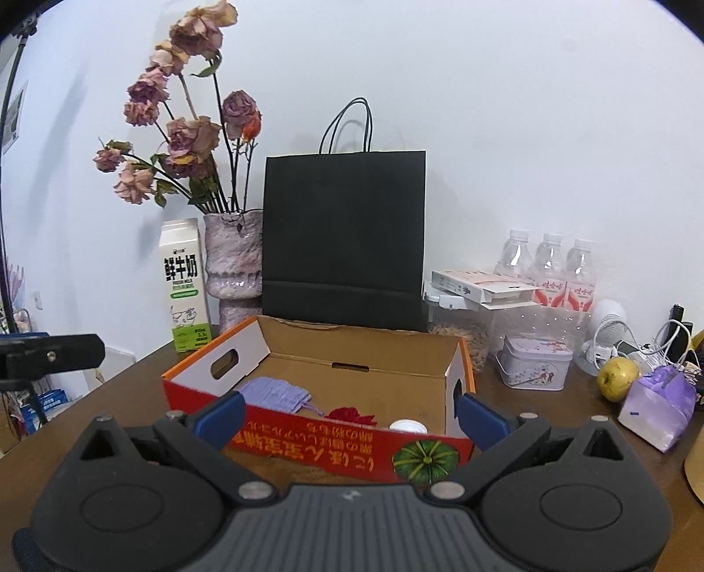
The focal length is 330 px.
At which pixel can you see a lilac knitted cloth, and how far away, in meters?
(275,394), 0.405 meters

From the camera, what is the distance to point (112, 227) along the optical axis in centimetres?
71.4

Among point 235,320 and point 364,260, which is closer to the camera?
point 364,260

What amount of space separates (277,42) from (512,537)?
758 millimetres

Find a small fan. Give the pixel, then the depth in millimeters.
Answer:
[610,326], 430 millimeters

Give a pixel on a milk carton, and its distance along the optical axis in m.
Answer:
[184, 286], 0.508 m

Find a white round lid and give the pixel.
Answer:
(408, 426)

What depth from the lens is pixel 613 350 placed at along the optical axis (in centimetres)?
45.1

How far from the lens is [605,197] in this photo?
1.401 feet

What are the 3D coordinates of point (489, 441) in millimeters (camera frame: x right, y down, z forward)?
(48, 43, 101)

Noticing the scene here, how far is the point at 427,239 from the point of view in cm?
54.3

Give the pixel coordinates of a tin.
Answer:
(535,363)

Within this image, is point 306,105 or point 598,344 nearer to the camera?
point 598,344

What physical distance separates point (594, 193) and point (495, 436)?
1.866 feet

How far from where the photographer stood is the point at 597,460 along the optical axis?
0.055 metres

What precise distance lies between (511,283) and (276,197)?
14.63 inches

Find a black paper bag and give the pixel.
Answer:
(346, 240)

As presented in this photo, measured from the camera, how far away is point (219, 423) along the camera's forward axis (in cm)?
10.3

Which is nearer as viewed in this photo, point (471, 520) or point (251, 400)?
point (471, 520)

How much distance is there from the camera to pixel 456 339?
0.450 m

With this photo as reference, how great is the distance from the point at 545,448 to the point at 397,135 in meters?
0.548

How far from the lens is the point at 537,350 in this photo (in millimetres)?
421

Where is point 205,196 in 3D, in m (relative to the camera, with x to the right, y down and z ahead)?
(-0.253, -0.207, 0.492)
